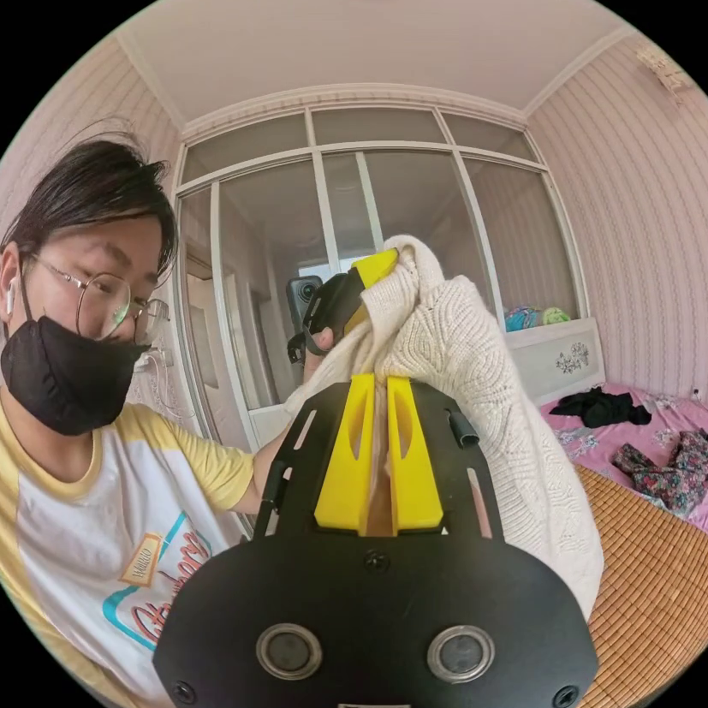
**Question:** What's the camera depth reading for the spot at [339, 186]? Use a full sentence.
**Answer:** The range from the camera to the spot at [339, 186] is 1.34 m.

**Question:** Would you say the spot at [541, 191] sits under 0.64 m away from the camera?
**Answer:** no

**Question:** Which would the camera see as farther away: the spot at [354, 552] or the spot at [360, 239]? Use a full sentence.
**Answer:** Looking at the spot at [354, 552] and the spot at [360, 239], the one further back is the spot at [360, 239].

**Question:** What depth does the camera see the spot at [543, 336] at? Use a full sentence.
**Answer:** The range from the camera to the spot at [543, 336] is 1.29 m.

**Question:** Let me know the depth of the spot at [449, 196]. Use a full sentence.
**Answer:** The z-distance from the camera to the spot at [449, 196] is 1.42 m.

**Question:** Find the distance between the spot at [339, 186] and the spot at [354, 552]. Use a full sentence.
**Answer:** As the crow flies, the spot at [339, 186] to the spot at [354, 552] is 1.71 m.

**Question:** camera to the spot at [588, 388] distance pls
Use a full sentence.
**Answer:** The spot at [588, 388] is at a depth of 1.22 m.

